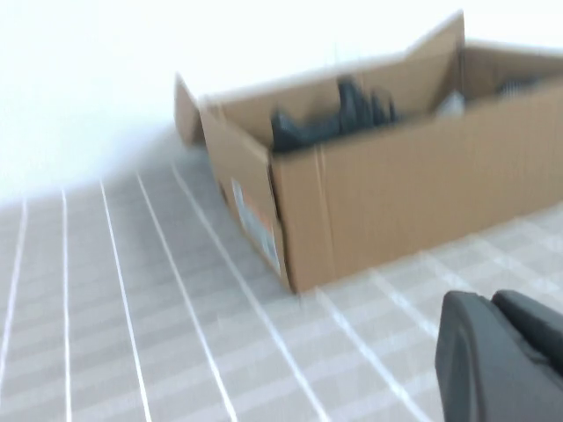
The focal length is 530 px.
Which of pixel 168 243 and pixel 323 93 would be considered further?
pixel 323 93

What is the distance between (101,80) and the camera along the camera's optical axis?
66.2 centimetres

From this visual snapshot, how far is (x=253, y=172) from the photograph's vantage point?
15.31 inches

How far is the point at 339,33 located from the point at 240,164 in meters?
0.421

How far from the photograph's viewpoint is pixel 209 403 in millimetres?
313

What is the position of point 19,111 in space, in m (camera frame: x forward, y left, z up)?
(0.641, 0.307, 0.133)

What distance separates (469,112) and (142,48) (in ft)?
1.417

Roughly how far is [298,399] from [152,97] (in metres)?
0.499

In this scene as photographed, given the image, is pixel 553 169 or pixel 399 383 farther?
pixel 553 169

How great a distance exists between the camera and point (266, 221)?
15.51 inches

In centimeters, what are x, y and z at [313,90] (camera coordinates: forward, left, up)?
(57.5, -3.8, 14.3)

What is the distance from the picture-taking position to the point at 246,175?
0.410m

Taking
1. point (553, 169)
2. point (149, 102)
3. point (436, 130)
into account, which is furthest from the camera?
point (149, 102)

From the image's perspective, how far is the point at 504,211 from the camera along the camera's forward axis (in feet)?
1.496

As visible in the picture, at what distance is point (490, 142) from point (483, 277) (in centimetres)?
10.4

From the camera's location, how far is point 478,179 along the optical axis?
42.8cm

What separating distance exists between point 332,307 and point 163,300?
12.8 cm

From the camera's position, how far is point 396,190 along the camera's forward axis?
1.325 feet

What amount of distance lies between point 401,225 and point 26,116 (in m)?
0.476

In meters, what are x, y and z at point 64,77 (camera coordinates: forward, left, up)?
(0.645, 0.256, 0.174)

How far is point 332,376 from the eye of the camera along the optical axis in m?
0.319

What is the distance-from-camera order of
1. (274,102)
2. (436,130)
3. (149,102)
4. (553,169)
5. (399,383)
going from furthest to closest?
1. (149,102)
2. (274,102)
3. (553,169)
4. (436,130)
5. (399,383)

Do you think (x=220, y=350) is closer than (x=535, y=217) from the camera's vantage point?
Yes
